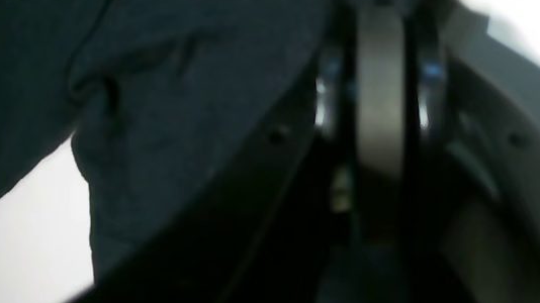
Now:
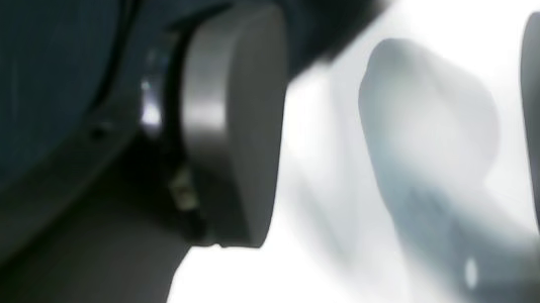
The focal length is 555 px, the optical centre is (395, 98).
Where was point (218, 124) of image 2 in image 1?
moved
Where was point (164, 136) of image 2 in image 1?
on the gripper
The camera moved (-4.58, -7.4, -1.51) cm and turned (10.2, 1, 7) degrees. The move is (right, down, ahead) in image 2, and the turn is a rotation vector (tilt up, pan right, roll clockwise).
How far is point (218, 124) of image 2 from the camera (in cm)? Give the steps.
Match in image 1: it moved, so can't triangulate
Estimated depth ≈ 8.0 cm
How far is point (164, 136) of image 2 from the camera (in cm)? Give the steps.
Match in image 1: it moves with the camera, so can't triangulate
Estimated depth ≈ 8.0 cm
